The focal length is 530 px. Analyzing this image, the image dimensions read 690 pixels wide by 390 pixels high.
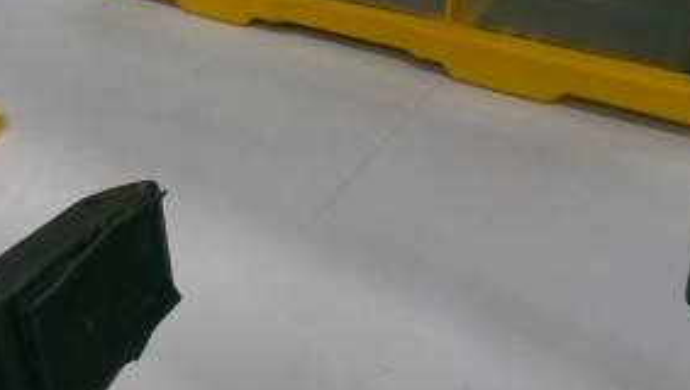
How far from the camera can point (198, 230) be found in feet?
0.665

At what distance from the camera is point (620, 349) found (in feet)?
0.516

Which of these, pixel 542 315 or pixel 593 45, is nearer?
pixel 542 315

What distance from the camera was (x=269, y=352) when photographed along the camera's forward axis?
16.3 centimetres

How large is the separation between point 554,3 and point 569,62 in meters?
0.028

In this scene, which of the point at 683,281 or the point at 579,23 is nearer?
the point at 683,281

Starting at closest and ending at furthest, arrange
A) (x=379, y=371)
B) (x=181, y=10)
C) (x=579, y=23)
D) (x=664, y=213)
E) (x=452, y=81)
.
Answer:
1. (x=379, y=371)
2. (x=664, y=213)
3. (x=579, y=23)
4. (x=452, y=81)
5. (x=181, y=10)

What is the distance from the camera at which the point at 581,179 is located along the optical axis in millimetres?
216

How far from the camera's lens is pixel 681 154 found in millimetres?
225

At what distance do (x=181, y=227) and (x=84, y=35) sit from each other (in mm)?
194

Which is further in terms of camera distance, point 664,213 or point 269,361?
point 664,213

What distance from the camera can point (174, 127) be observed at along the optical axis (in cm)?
25.3

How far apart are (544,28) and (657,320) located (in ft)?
0.479

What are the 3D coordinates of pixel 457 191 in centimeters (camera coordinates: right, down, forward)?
(4.6, -0.2, 21.4)

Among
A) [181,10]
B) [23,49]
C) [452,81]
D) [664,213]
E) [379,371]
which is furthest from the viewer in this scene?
[181,10]

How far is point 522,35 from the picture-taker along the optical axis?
0.254 meters

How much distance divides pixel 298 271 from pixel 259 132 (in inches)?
3.40

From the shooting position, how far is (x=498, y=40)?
0.256 metres

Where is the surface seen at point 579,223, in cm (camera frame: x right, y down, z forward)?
(9.0, 1.1, 19.8)

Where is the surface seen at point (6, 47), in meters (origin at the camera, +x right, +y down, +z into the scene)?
(-0.196, -0.086, 0.319)

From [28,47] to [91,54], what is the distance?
4.1 centimetres

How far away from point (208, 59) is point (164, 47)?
33 millimetres

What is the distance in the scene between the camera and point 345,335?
166 mm
